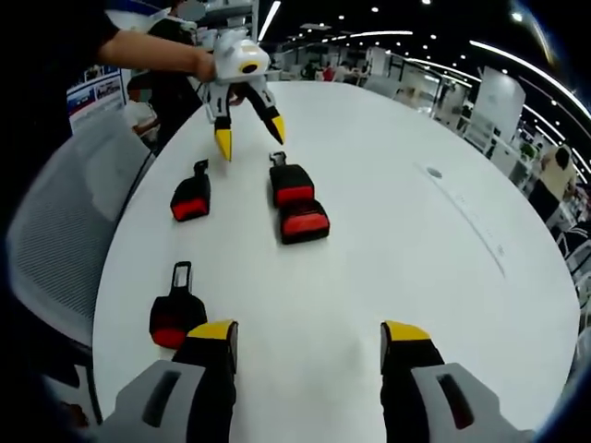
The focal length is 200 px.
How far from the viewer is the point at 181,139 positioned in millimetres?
421

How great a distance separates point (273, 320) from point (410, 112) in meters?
1.089

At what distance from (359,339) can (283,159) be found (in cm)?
28.3

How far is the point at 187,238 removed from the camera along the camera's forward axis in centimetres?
20.7

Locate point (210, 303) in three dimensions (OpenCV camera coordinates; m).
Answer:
(-0.086, 0.069, 0.159)

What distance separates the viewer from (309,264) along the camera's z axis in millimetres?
193

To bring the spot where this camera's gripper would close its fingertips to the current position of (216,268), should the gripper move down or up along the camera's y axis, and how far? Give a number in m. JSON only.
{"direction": "up", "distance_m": 0.022}

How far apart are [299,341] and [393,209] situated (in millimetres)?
207

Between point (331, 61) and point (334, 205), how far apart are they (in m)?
6.049

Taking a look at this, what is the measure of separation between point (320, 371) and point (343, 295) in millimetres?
73

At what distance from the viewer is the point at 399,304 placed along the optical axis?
0.542ft

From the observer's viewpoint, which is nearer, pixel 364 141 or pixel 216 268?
pixel 216 268

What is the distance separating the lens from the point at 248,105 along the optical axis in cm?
62.2

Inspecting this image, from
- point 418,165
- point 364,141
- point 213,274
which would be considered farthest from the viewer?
point 364,141

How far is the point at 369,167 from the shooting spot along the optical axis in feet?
1.055

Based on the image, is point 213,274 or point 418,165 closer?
point 213,274

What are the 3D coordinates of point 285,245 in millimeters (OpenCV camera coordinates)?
(-18, 18, 206)

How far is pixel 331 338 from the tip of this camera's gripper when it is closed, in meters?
0.041

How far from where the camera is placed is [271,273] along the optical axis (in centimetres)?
18.5

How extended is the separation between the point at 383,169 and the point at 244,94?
0.926ft

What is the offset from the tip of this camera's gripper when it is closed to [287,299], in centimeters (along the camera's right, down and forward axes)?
(-1.7, 0.1, 4.2)

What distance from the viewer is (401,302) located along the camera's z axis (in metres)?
0.166

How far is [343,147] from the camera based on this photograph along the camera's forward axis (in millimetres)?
371

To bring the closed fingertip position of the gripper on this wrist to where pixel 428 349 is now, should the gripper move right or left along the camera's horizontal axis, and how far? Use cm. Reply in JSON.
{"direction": "right", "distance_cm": 5.4}

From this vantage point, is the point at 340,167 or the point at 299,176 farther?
the point at 340,167

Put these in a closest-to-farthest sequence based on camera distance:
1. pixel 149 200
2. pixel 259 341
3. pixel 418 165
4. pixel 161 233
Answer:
1. pixel 259 341
2. pixel 161 233
3. pixel 149 200
4. pixel 418 165

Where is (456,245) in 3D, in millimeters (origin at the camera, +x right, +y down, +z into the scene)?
(217, 23, 214)
